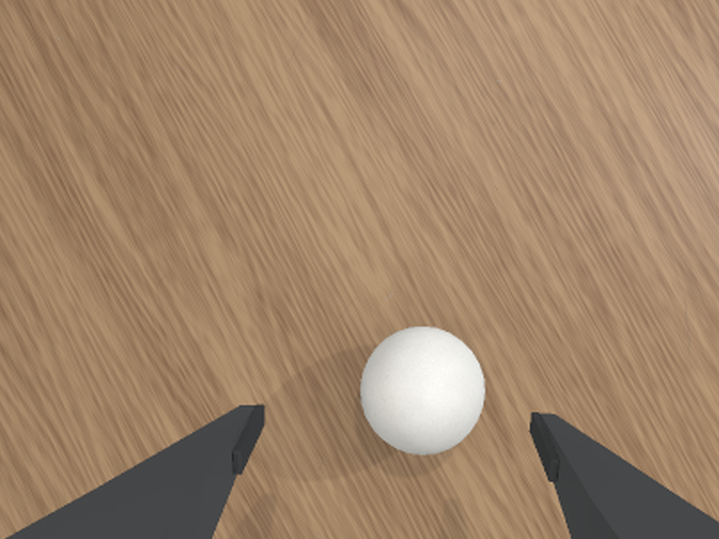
Input: Tell me the distance from the camera to point (129, 445).
Output: 23.6 cm
Input: distance between point (438, 190) and the ball at (421, 389)?
Output: 9.2 cm
Input: How far into the scene is point (15, 427), counting from the camera?
Output: 24.0 cm
Input: Please report the distance between the lens and point (282, 456).
Output: 23.0 cm
Input: Depth to point (243, 509), please.
Output: 23.1 cm
